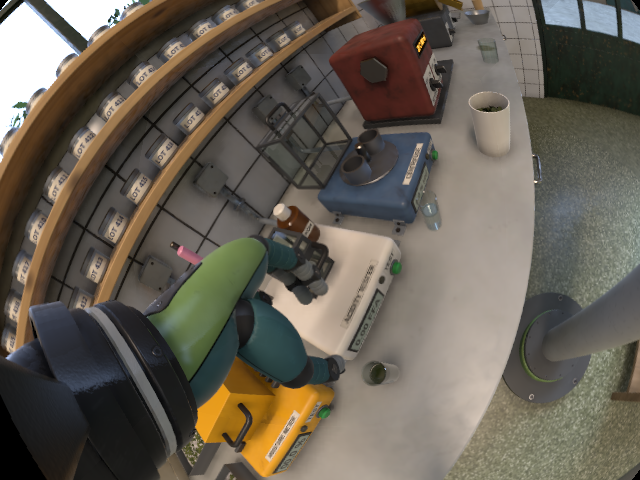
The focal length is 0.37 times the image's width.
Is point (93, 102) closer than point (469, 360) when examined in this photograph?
No

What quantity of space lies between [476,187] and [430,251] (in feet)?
0.567

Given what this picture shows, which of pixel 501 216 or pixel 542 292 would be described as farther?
pixel 542 292

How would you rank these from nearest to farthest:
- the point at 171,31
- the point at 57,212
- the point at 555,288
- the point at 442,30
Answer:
the point at 57,212 < the point at 171,31 < the point at 442,30 < the point at 555,288

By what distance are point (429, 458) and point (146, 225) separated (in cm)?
73.7

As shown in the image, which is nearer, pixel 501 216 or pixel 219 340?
pixel 219 340

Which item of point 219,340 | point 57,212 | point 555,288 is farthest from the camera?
point 555,288

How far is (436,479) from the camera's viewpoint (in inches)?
7.46

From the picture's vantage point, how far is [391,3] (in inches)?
16.99

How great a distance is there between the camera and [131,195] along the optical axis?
34.9 cm

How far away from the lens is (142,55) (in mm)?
349

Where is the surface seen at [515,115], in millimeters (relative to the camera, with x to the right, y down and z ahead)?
(510, -325, 409)

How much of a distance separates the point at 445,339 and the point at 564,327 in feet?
2.152

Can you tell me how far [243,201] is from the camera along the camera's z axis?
0.643 m

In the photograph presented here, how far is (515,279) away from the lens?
0.939 ft

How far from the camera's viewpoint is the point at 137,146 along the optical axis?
0.419 meters

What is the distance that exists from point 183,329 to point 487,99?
605mm

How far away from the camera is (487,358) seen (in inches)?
10.17

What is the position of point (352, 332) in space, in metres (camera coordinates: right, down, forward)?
(0.050, 0.142, 0.343)

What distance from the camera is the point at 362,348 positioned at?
14.99 inches

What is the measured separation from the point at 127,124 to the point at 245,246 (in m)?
0.460

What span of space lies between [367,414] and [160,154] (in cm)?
60.1

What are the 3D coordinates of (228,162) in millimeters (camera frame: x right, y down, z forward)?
(-257, -218, 610)
